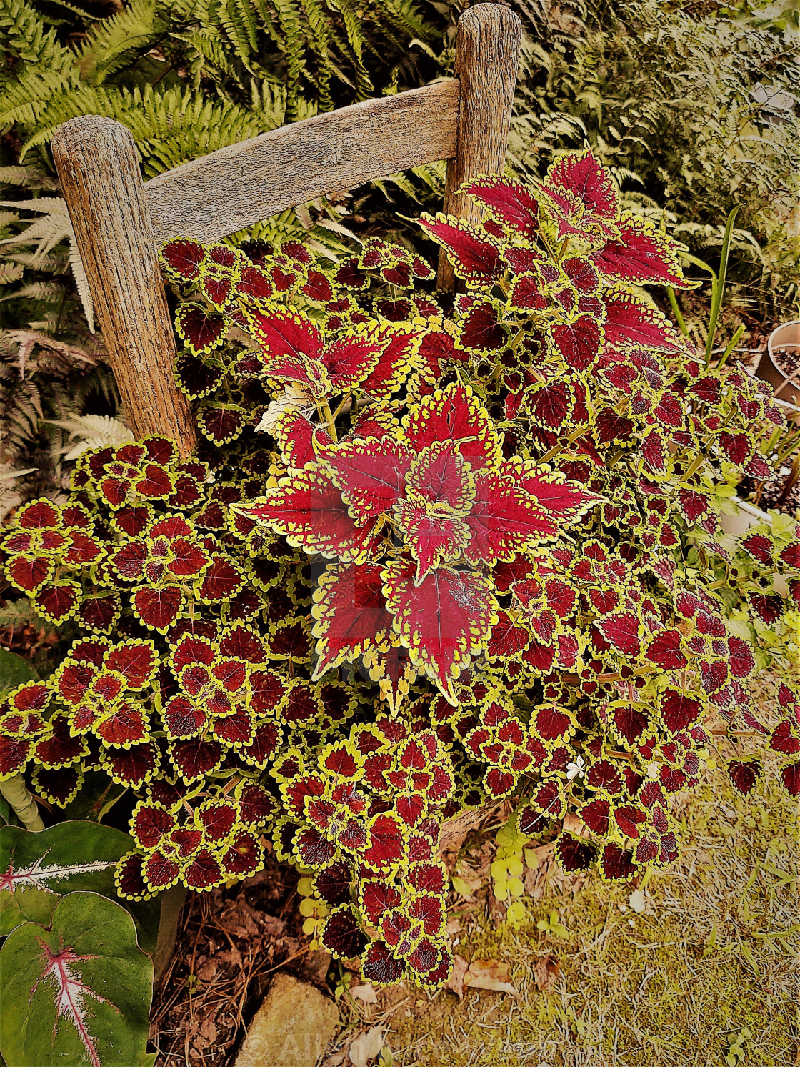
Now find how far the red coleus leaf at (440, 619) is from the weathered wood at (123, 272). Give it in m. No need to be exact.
0.38m
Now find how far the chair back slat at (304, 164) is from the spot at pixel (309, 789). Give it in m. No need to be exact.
0.55m
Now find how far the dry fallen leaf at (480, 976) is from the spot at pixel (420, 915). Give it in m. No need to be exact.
0.23m
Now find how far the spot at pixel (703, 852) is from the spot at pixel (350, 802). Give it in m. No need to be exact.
0.52m
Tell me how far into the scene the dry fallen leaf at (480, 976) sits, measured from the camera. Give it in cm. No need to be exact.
84cm
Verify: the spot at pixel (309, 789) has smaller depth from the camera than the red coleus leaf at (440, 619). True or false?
false
